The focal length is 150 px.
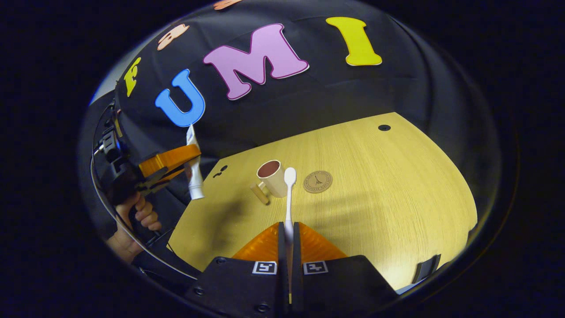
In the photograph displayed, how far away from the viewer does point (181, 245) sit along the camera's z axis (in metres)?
0.416

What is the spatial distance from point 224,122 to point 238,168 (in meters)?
0.274

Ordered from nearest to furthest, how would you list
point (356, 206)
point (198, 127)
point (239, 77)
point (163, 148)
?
point (356, 206) < point (239, 77) < point (198, 127) < point (163, 148)

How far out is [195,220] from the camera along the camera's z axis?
0.520 metres

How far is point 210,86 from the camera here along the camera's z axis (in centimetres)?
46.2

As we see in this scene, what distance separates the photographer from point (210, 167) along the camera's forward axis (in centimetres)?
89.5

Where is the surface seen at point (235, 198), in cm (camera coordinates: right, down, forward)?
(-18.9, 15.8, 52.5)

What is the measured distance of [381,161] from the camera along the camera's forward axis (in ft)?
1.161

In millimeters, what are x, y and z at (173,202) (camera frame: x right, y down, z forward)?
(-916, 375, 877)

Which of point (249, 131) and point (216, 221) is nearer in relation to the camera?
point (216, 221)

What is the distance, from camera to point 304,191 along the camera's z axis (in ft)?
1.334

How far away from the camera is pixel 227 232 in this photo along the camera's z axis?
39.6cm

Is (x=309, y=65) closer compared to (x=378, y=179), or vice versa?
(x=378, y=179)

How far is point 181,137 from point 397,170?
1.016m

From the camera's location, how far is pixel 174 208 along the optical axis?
2.833 ft

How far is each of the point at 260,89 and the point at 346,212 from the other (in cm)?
56.8

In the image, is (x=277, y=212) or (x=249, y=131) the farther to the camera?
(x=249, y=131)

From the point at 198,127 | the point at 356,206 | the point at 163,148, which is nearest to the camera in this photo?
the point at 356,206

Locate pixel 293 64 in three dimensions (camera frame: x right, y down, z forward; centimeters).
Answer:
(3.7, -42.0, 41.2)

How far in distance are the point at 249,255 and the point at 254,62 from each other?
603mm

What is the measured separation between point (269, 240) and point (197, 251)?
0.510 meters

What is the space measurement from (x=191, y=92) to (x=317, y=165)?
653 mm

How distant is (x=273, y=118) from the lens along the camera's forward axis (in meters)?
0.617
